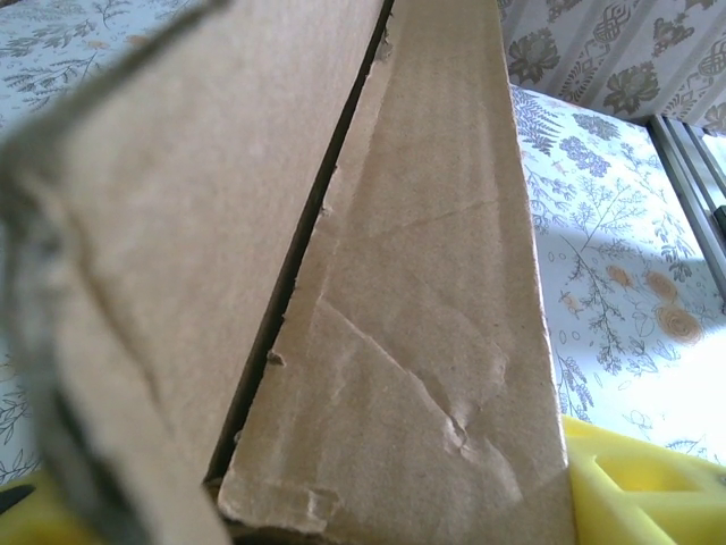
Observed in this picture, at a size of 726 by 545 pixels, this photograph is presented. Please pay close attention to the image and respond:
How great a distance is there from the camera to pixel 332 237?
86mm

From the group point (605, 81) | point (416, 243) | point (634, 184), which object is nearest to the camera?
point (416, 243)

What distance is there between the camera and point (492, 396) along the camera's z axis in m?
0.070

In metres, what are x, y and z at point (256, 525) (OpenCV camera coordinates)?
(-0.015, 0.034, 0.059)

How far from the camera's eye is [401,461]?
64mm

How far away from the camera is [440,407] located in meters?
0.068

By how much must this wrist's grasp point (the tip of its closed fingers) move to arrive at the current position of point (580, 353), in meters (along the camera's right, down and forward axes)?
(0.141, 0.019, 0.200)

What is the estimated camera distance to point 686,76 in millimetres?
565

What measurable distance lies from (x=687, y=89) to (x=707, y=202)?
0.203 m

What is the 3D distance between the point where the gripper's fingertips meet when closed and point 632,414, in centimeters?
24.6

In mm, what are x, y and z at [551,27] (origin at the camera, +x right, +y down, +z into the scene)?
(236, -313, 558)

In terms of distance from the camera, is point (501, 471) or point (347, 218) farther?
point (347, 218)

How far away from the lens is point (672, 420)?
27.4cm

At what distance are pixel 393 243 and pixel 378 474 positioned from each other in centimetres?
4.2

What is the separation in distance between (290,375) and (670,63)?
0.691 m

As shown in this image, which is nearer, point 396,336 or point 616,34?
point 396,336

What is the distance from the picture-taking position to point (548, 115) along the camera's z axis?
53.0 cm

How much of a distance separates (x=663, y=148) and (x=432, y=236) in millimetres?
601

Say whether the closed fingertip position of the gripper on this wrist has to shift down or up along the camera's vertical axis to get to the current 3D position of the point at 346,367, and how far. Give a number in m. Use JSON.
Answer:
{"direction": "up", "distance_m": 0.019}

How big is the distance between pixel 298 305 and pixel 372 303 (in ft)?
0.042

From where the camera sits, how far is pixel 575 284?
13.34 inches

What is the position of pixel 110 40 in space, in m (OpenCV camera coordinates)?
(-0.250, -0.227, 0.427)

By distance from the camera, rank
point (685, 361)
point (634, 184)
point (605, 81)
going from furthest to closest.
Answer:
point (605, 81) > point (634, 184) > point (685, 361)

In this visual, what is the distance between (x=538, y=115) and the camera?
1.719 ft

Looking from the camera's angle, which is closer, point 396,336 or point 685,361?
point 396,336

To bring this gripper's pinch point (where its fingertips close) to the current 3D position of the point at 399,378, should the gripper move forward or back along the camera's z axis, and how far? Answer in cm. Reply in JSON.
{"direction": "back", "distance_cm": 2.3}

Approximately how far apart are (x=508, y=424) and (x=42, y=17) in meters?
0.562
